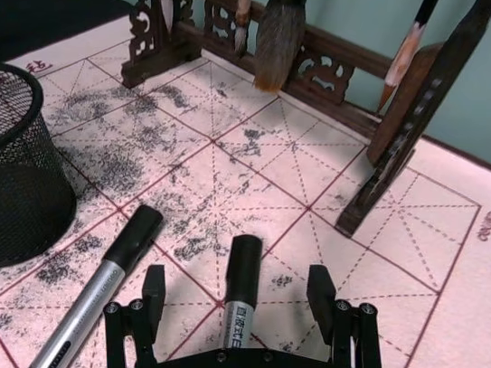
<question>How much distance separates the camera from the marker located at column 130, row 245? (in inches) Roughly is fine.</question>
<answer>9 in</answer>
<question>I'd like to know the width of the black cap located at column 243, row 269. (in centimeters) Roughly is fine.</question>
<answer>2 cm</answer>
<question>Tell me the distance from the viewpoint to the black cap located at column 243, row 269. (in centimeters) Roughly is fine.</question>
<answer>22 cm</answer>
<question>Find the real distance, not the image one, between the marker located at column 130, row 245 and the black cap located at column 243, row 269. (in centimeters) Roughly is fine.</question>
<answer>7 cm</answer>
